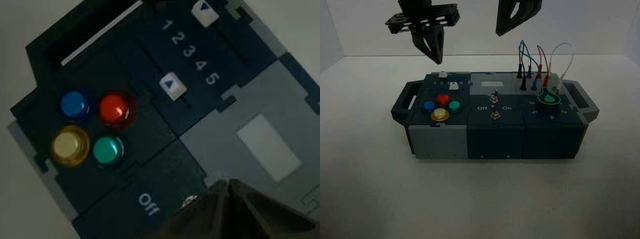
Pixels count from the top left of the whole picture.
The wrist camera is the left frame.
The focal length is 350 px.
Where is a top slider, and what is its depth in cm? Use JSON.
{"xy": [204, 11], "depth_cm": 28.1}
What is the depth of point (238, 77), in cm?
27.3
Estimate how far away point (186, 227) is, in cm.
9.2
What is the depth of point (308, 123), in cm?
26.3
